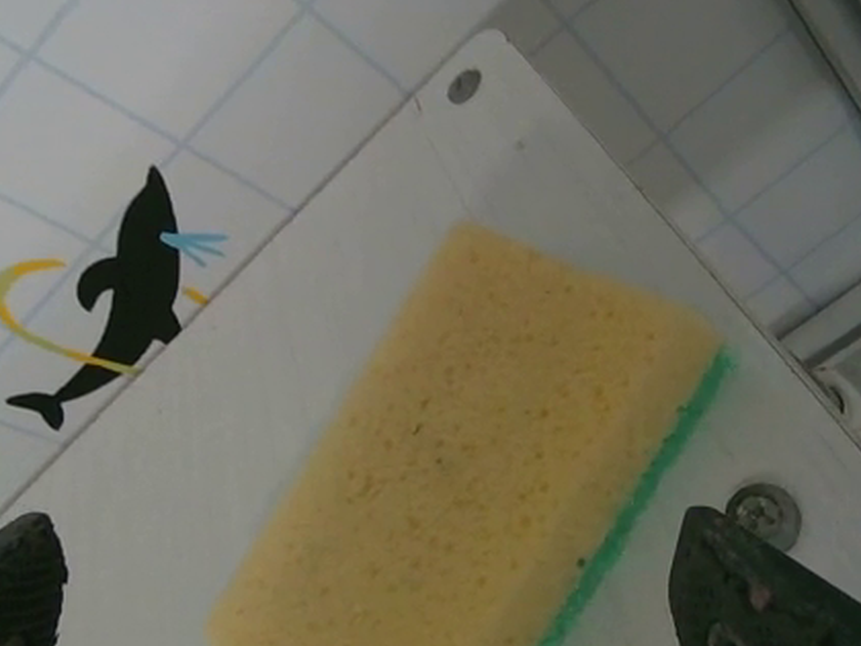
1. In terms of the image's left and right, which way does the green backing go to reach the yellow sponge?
left
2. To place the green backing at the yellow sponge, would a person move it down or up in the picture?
down
